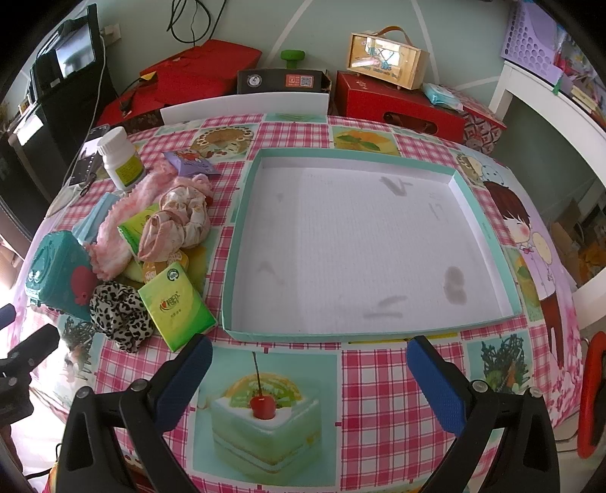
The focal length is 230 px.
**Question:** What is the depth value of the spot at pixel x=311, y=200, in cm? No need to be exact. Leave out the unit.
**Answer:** 26

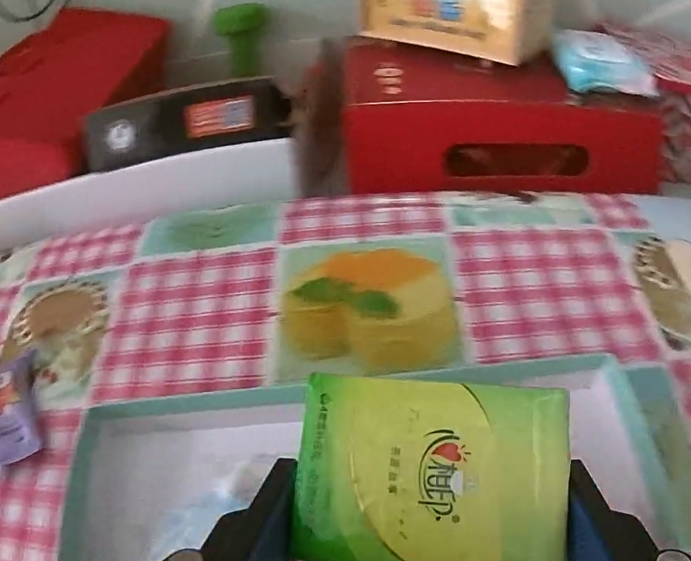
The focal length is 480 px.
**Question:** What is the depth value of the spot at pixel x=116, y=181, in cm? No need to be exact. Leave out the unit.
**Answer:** 42

